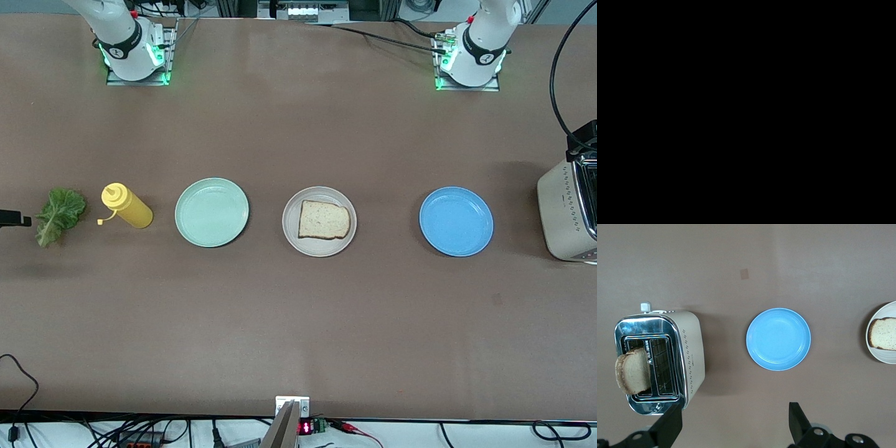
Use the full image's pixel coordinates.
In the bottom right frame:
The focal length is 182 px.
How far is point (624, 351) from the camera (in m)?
0.412
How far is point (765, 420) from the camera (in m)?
0.640
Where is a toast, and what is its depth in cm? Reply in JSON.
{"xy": [633, 370], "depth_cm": 39.6}
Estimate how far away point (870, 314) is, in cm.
56.1
